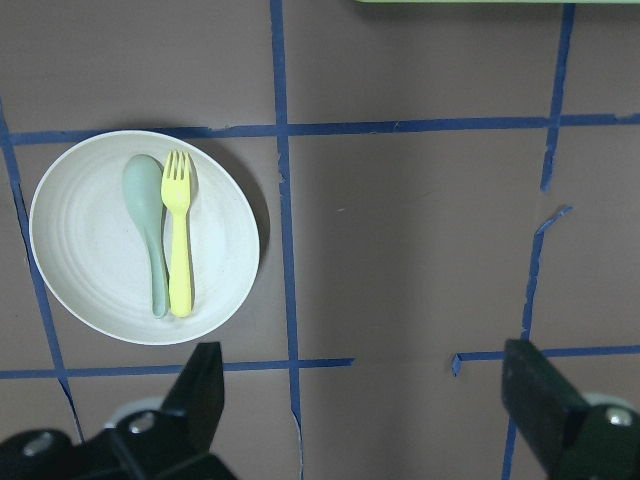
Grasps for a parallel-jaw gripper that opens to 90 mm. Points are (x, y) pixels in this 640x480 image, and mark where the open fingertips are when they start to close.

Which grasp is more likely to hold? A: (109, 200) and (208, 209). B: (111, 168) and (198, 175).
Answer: A

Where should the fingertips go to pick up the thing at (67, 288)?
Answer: [[130, 245], [203, 238]]

